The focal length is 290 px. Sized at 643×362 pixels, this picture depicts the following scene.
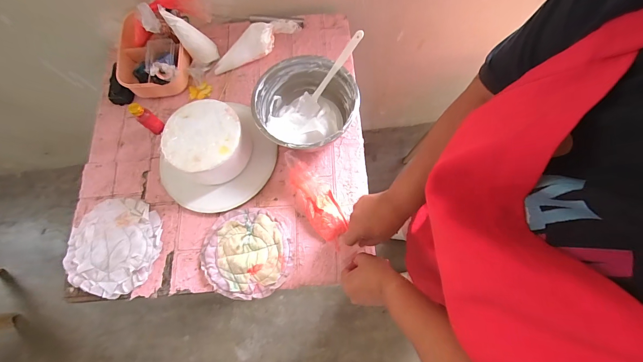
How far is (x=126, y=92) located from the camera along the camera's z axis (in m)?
0.659

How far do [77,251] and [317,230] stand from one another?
46.6cm

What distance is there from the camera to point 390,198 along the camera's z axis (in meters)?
0.446

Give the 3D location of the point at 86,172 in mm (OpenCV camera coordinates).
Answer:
(-507, -19, 629)

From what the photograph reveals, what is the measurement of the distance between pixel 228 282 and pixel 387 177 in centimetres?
89.6

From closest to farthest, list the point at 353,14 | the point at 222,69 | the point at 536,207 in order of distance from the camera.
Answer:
the point at 536,207
the point at 222,69
the point at 353,14

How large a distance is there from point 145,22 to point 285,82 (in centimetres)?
28.0

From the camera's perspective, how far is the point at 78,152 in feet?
4.216

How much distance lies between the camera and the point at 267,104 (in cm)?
58.1

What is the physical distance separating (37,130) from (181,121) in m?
0.965

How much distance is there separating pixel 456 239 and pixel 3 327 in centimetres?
179.7

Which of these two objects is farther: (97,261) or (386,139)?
(386,139)

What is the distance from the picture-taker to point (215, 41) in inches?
28.06

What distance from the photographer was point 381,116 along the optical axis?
4.095 feet

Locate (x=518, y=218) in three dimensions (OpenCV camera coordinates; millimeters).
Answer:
(144, 27, 213)

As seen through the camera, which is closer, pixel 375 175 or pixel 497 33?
pixel 497 33

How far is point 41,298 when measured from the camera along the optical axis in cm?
124.9

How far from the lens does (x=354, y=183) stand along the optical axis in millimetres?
580

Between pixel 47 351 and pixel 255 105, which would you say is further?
pixel 47 351

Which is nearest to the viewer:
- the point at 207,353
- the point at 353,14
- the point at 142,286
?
the point at 142,286

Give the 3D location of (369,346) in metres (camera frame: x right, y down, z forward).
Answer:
(0.179, 0.612, 1.083)

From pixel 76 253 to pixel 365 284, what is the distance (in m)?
0.551

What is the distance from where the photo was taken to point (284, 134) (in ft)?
1.889
